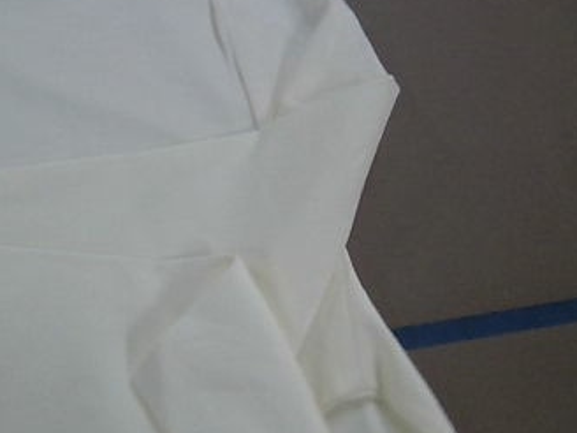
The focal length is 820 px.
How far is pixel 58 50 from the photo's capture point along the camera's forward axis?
34.5cm

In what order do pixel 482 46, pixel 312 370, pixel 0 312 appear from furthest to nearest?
1. pixel 482 46
2. pixel 312 370
3. pixel 0 312

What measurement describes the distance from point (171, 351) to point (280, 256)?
0.202 feet

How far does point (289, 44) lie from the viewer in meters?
0.378

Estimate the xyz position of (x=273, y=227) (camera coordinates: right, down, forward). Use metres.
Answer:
(-0.006, 0.005, 0.338)

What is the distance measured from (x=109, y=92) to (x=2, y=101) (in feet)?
0.145

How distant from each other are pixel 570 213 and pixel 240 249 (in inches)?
6.13

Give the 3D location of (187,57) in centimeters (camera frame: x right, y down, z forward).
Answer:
(-4.5, -7.0, 36.1)

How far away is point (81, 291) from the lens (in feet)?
1.005

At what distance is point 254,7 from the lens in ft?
1.250

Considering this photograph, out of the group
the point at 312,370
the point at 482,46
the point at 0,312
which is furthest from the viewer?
the point at 482,46

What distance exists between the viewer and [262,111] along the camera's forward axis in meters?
0.360

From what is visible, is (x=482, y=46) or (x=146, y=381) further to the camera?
(x=482, y=46)

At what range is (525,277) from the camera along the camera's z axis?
36.2 cm

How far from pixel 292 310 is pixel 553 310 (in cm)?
11.6

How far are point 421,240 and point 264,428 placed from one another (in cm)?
11.0

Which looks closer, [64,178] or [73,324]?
[73,324]

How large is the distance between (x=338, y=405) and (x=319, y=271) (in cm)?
5.5

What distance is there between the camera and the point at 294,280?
1.086ft

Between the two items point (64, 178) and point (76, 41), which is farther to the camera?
point (76, 41)

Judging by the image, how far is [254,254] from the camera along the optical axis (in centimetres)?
33.1

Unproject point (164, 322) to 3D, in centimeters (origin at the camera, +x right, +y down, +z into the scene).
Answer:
(-4.7, 4.1, 30.9)

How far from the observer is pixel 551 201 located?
1.252 ft
